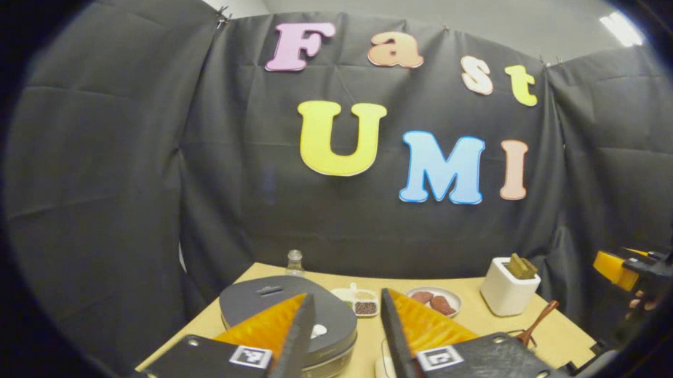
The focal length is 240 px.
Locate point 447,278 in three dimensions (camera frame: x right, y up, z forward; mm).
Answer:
(538, -504, 971)

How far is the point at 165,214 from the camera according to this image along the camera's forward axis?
0.81 metres

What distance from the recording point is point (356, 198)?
3.149 ft

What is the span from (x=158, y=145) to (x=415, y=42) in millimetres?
1275

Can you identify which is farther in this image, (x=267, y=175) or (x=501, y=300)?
(x=267, y=175)

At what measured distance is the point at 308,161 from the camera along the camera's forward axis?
3.126 ft

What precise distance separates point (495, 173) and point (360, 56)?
34.52 inches

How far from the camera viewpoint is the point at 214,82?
2.935ft

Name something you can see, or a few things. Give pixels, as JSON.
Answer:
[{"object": "closed rice cooker", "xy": [332, 316]}]

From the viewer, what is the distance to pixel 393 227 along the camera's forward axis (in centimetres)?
96.2

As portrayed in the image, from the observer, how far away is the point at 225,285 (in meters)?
1.04

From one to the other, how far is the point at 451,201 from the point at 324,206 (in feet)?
1.83

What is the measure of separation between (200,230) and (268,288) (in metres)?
0.72

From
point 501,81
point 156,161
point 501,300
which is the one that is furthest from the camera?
point 501,81

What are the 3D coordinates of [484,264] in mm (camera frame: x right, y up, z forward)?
(752, -440, 952)

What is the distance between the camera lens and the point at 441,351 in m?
0.06

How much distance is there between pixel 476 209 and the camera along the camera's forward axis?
92.5 cm

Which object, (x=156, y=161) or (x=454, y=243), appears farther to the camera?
(x=454, y=243)
